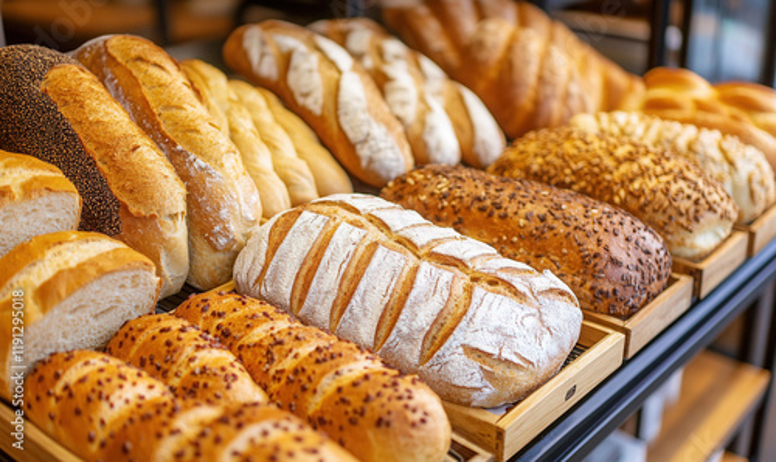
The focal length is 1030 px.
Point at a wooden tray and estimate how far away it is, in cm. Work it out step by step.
Position in the image: (649, 315)
Edge pixels: (616, 330), (691, 290)
Span in the image = sqrt((691 - 616)**2 + (330 - 290)**2) = 85 px
True span ~ 8.0 cm
Distance from the camera = focal length * true span / span in the image = 1030 * 8.0 / 85 = 96.9 cm
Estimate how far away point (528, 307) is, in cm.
83.5
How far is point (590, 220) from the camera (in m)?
0.988
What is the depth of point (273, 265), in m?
0.893
